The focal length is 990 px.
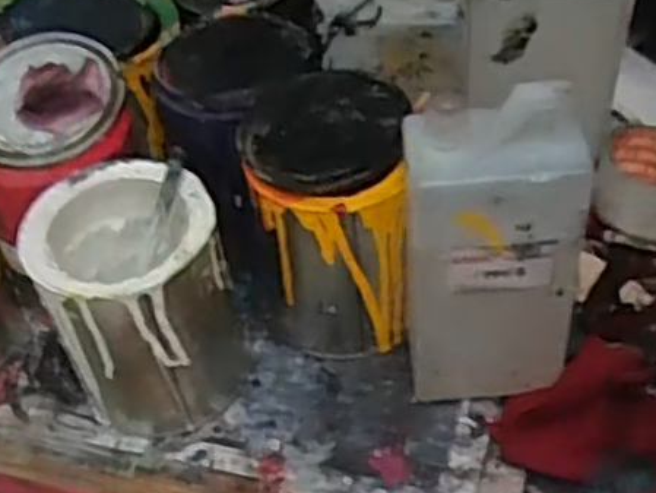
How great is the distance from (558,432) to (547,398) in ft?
0.070

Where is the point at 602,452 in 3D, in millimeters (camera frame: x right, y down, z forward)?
(163, 122, 582)

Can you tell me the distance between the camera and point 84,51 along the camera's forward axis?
640 millimetres

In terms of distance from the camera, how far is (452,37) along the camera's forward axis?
1.984ft

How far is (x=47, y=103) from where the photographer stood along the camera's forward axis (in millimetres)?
614

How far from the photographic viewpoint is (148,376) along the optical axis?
0.619m

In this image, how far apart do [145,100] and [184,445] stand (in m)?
0.234

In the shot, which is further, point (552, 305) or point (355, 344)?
point (355, 344)

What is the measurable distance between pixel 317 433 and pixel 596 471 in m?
0.173

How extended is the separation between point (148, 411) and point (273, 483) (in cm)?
9.4

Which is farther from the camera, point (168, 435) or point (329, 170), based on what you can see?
point (168, 435)

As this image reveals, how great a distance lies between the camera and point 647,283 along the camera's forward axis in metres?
0.669

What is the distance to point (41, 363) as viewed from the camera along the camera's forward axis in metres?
0.677

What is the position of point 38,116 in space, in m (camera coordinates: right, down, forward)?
(-0.176, -0.079, 0.613)

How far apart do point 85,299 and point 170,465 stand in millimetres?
142

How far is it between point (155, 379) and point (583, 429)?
0.869 feet

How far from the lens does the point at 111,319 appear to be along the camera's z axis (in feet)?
1.795

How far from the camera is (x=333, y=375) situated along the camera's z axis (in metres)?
0.653

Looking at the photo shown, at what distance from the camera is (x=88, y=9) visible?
2.306ft

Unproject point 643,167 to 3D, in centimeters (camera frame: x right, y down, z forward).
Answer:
(22.8, -5.7, 71.8)

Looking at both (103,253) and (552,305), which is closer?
(552,305)
